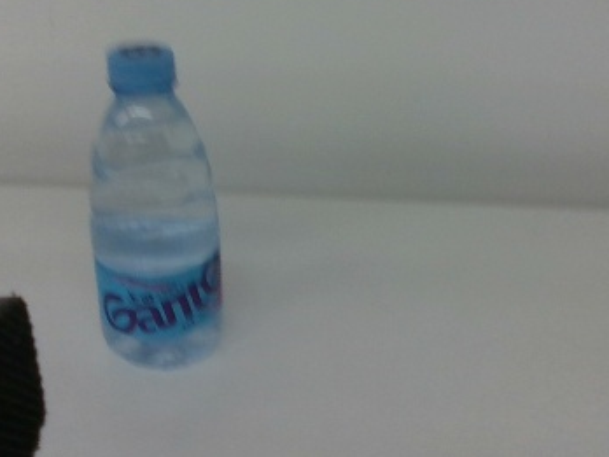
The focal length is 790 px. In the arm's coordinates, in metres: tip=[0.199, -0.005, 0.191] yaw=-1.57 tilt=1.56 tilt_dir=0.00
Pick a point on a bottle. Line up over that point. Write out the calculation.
Bottle: at (154, 209)
Going straight down, the gripper lands: below the image
Error right in the image ≈ -0.081 m
Error up in the image ≈ 0.253 m
Image right, in the arm's axes = (cos(yaw), sin(yaw)) = (cos(-1.57), sin(-1.57)) = (0.001, -1.000)
Image up, in the arm's axes = (-sin(yaw), cos(yaw)) = (1.000, 0.001)
Move = error right * image right + error up * image up = -0.081 * (0.001, -1.000) + 0.253 * (1.000, 0.001) = (0.253, 0.081) m
Target = tip + move = (0.199, -0.005) + (0.253, 0.081) = (0.452, 0.076) m
Length of the move = sqrt(0.253^2 + 0.081^2) = 0.266 m
Lined up before the move (within 0.02 m)? 0.266 >= 0.02, so no
